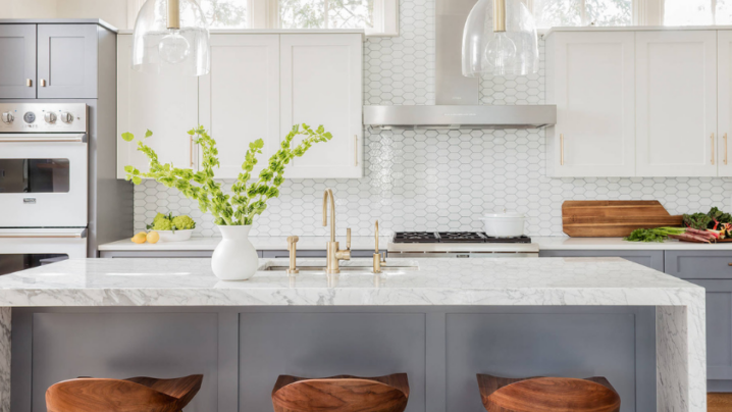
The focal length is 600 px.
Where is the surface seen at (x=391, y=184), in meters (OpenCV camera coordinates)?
(0.19, -0.16, 4.31)

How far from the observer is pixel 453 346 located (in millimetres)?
2115

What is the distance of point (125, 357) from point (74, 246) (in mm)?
1795

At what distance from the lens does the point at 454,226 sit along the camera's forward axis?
14.0 ft

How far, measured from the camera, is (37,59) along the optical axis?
151 inches

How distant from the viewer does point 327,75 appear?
396cm

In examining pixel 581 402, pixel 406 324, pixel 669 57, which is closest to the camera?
pixel 581 402

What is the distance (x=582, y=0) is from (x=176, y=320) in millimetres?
3490

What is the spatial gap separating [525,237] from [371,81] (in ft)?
5.06

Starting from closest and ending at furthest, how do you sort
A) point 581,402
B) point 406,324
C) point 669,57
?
point 581,402, point 406,324, point 669,57

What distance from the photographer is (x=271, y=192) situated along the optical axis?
82.4 inches

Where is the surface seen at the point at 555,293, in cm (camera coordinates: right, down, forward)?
(56, 26, 174)

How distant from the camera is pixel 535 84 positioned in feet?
13.6

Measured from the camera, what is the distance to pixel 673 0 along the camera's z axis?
4.07 metres

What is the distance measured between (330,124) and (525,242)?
1.46m

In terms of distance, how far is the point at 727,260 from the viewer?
11.3 feet

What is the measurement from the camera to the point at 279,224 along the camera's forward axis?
436 cm

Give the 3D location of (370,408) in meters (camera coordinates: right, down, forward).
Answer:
(0.02, 0.55, 1.67)

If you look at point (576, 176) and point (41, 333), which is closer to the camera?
point (41, 333)

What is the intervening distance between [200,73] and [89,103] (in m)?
2.16

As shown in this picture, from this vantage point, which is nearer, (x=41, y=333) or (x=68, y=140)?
(x=41, y=333)

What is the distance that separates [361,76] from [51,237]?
209 cm

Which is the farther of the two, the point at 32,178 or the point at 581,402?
the point at 32,178
